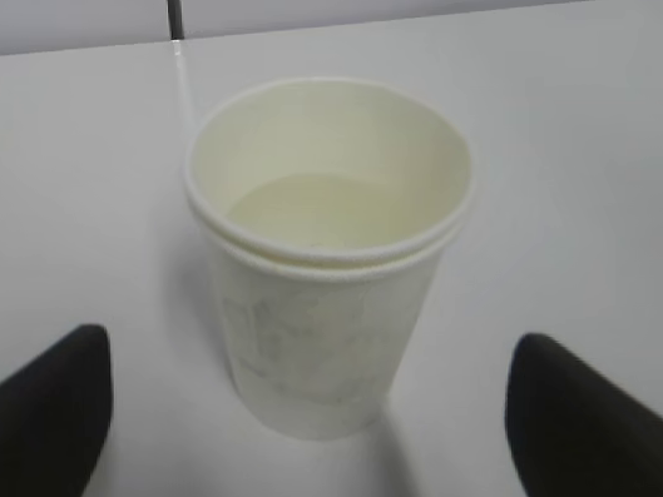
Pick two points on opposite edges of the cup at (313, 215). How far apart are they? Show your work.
True size ≈ 9.5 cm
Endpoints: (237, 386), (373, 84)
Apparent size = sqrt((373 - 237)^2 + (386 - 84)^2) = 331 px
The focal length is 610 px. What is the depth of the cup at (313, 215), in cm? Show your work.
Depth = focal length * true size / apparent size = 610 * 9.5 / 331 = 17.5 cm
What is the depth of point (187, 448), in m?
0.176
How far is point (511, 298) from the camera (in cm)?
22.5
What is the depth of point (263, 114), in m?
0.170
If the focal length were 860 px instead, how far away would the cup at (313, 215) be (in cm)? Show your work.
Depth = focal length * true size / apparent size = 860 * 9.5 / 331 = 24.7 cm
